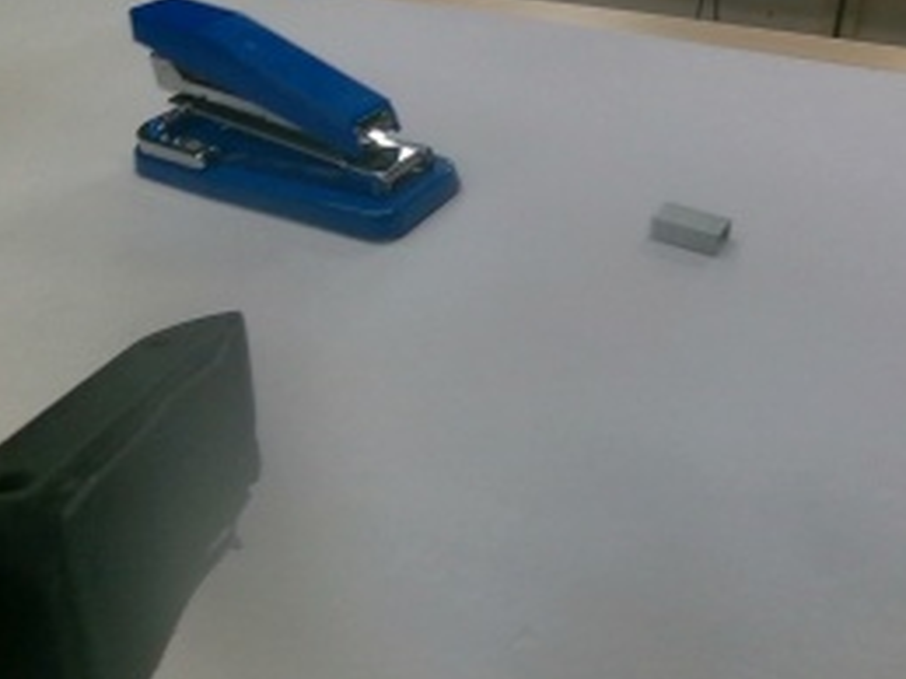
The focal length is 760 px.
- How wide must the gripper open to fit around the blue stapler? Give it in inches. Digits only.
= 2.3
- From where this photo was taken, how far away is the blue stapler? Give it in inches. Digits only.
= 10.9
